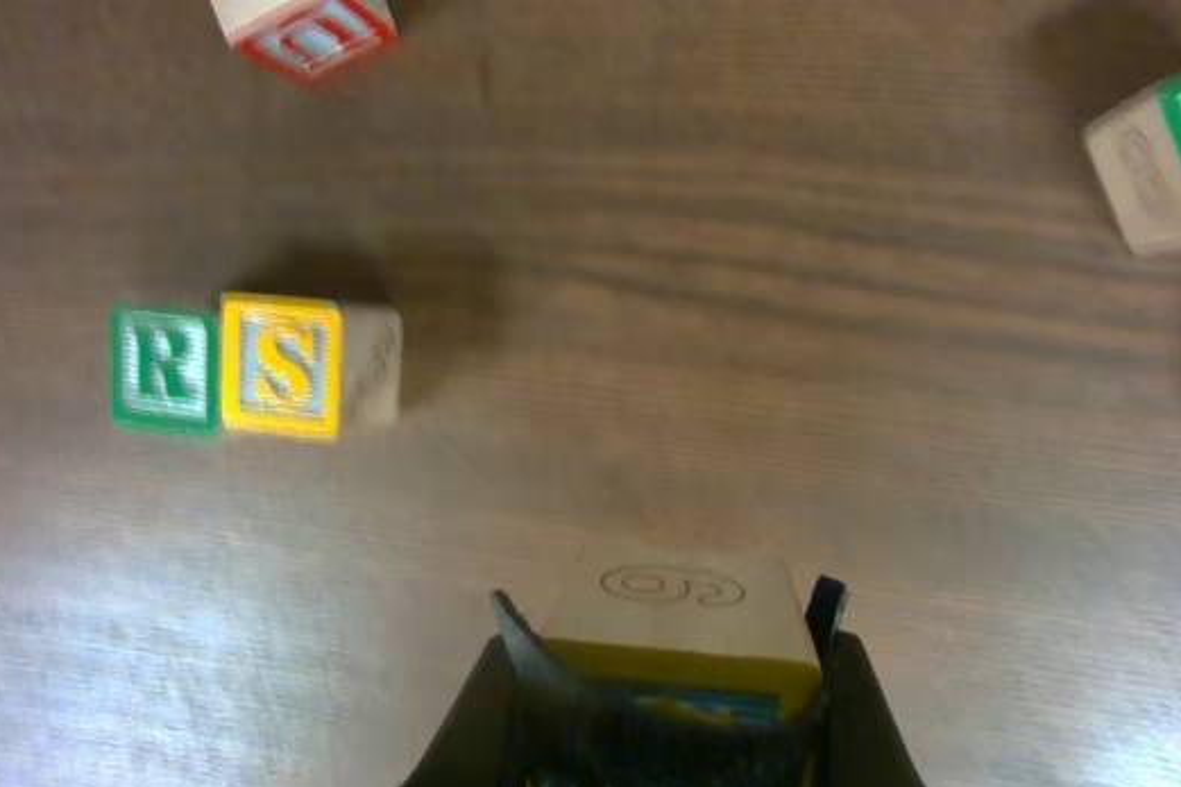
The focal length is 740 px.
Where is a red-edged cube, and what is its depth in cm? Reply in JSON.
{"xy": [304, 35], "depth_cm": 17.3}
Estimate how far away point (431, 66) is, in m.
0.19
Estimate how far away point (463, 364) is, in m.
0.20
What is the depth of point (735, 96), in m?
0.18
